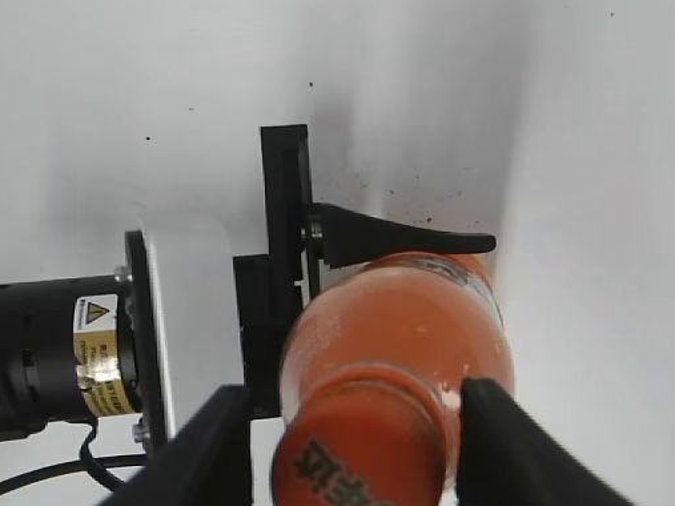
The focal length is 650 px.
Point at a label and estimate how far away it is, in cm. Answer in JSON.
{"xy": [95, 317], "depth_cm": 22.5}
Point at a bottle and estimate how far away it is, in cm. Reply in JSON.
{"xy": [384, 346], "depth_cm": 13.0}
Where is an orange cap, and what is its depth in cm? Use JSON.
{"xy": [357, 470], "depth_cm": 9.8}
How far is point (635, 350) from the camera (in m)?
0.332
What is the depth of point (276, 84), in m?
0.333
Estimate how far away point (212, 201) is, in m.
0.351
